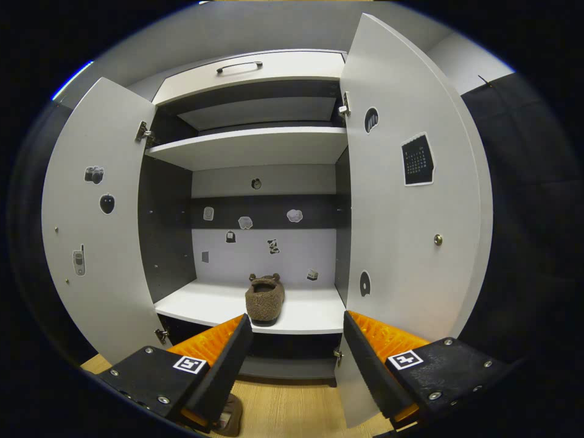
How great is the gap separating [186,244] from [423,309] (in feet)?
2.31

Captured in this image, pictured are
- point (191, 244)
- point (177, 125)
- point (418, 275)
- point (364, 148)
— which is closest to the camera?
point (418, 275)

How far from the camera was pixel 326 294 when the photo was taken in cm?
54.6

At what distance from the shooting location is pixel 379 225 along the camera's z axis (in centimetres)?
21.6

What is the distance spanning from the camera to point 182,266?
0.58 m

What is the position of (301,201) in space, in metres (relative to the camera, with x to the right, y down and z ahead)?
(0.031, -0.065, 0.633)

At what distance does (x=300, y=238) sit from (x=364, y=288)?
0.39 m

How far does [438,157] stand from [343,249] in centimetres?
44.5

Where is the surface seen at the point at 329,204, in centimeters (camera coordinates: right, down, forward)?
(12.3, -5.6, 62.6)

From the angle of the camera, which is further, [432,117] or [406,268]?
[406,268]

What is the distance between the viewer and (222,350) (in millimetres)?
90

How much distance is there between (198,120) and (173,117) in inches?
3.96

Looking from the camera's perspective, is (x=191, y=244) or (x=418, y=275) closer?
(x=418, y=275)

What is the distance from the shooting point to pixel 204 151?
1.465ft

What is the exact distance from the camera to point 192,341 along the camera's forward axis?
0.295 ft

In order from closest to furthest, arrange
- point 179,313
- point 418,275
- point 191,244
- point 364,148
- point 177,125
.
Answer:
point 418,275
point 364,148
point 179,313
point 177,125
point 191,244

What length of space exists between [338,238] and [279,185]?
0.28 metres

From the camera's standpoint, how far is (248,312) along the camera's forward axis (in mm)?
384

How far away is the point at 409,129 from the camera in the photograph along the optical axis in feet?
0.42

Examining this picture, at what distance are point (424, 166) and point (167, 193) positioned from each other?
2.083 feet

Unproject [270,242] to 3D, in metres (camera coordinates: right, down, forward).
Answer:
(-0.073, 0.089, 0.642)

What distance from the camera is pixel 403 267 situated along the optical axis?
0.15 m
